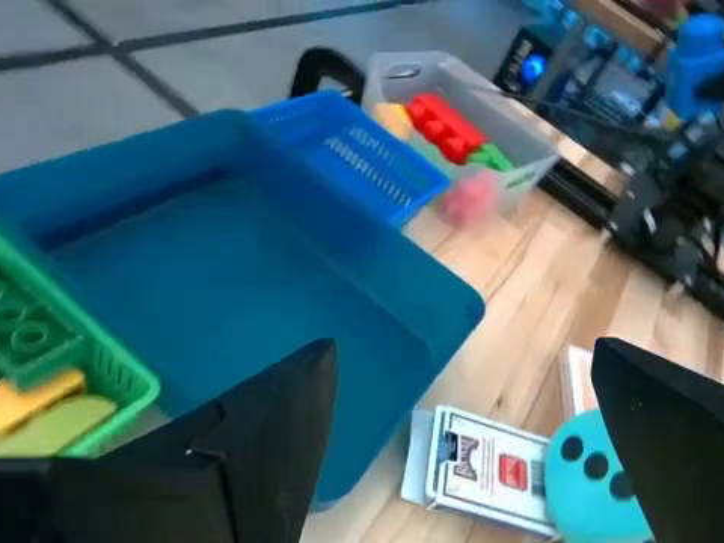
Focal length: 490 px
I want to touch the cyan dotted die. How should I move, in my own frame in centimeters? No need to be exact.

right: 9 / down: 17 / forward: 12

